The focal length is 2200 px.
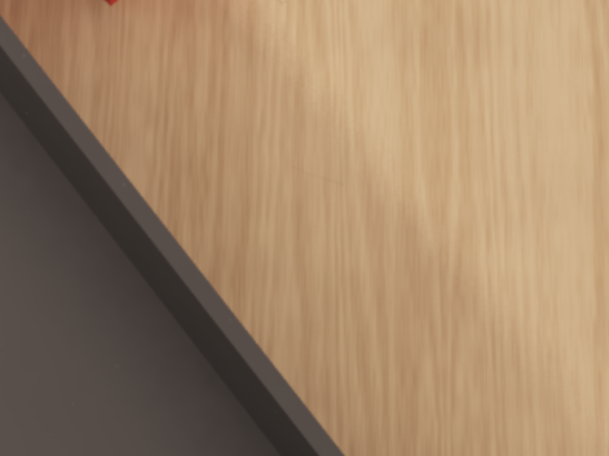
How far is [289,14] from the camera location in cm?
96.7

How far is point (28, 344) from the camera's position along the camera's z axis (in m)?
0.909

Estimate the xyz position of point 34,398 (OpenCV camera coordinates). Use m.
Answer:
(-0.110, 0.069, 0.900)

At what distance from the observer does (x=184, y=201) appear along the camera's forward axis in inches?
36.82

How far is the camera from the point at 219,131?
94.7cm

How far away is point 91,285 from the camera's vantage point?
0.918 m

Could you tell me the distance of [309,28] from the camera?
965mm

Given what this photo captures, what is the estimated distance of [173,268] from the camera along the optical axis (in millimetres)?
845

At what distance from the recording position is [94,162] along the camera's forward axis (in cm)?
86.0

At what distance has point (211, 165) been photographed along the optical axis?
941mm
